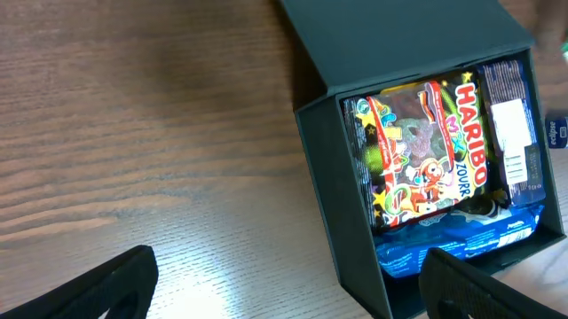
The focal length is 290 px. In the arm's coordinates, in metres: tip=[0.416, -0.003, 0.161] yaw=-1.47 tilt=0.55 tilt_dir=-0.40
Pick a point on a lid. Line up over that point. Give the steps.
Lid: at (377, 41)
Going straight down, the gripper lands at: (231, 200)
Error right in the image ≈ 0.103 m
Error up in the image ≈ 0.130 m
Image right, in the arm's axes = (cos(yaw), sin(yaw)) = (cos(-1.47), sin(-1.47)) = (0.101, -0.995)
Image up, in the arm's axes = (-sin(yaw), cos(yaw)) = (0.995, 0.101)
Move = error right * image right + error up * image up = 0.103 * (0.101, -0.995) + 0.130 * (0.995, 0.101) = (0.140, -0.089) m
Goal = tip + move = (0.416, -0.003) + (0.140, -0.089) = (0.556, -0.092) m
Distance to move = sqrt(0.140^2 + (-0.089)^2) = 0.166 m
Lined up before moving (within 0.02 m)? 0.166 >= 0.02, so no
